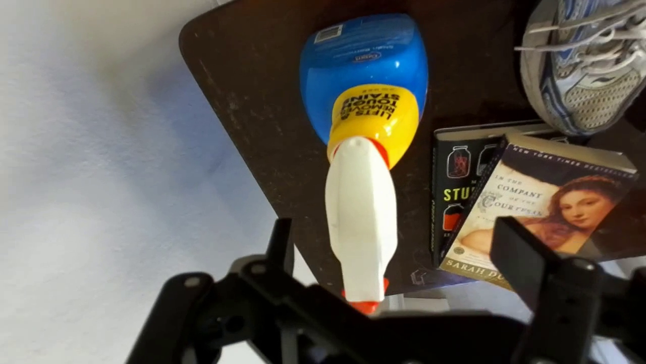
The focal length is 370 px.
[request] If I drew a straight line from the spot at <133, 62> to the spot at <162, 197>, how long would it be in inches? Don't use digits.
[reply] ten inches
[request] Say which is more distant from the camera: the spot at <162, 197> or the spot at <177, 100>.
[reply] the spot at <177, 100>
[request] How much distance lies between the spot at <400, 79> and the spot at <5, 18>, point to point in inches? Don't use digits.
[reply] twenty-one inches
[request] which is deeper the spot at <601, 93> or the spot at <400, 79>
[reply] the spot at <601, 93>
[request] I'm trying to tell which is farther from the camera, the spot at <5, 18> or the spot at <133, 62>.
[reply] the spot at <133, 62>
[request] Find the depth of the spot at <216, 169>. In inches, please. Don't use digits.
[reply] thirty-three inches
